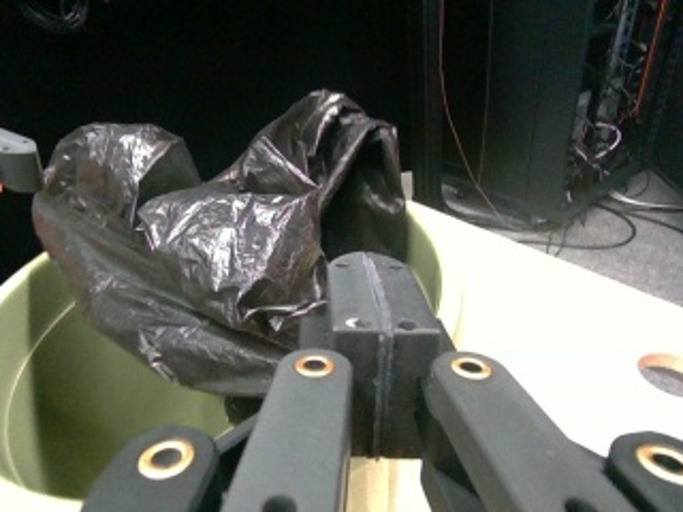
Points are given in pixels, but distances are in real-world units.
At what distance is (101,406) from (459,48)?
1.551 m

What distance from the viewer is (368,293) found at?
0.303ft

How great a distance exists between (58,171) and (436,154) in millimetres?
1590

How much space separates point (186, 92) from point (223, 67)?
119 mm

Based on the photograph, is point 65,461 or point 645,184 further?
point 645,184

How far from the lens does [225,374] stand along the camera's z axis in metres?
0.148

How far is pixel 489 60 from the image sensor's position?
1.484m

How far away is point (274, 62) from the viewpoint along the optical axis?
4.213ft

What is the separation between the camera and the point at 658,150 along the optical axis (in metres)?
1.828

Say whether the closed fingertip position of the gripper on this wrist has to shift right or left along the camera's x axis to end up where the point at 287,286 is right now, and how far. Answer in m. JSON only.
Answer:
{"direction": "left", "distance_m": 0.022}

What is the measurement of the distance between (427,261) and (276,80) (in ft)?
4.031

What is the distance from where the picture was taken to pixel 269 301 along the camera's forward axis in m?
0.158

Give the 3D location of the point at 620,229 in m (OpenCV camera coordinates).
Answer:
(1.010, -0.097, 1.732)

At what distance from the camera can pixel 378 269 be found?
0.366ft

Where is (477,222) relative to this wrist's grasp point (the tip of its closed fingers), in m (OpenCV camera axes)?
(0.499, -0.130, 1.640)

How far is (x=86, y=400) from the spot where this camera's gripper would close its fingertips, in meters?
0.182

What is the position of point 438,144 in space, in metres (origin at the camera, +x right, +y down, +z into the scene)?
(0.342, -0.397, 1.663)

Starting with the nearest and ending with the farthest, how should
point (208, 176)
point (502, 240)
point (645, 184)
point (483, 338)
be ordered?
point (483, 338) → point (502, 240) → point (208, 176) → point (645, 184)

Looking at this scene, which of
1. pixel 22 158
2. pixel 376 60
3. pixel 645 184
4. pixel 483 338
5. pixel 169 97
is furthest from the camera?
pixel 645 184

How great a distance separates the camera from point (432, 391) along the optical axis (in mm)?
72

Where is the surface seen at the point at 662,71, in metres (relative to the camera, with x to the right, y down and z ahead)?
(1.154, -0.665, 1.719)

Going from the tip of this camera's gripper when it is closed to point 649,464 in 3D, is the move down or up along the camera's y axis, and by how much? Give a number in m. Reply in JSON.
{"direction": "down", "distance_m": 0.017}

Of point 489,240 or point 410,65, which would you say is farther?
point 410,65

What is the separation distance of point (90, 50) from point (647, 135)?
6.320ft

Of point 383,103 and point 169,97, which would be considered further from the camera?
point 383,103

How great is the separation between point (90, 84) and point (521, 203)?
55.56 inches

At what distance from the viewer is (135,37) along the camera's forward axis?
104.6 cm
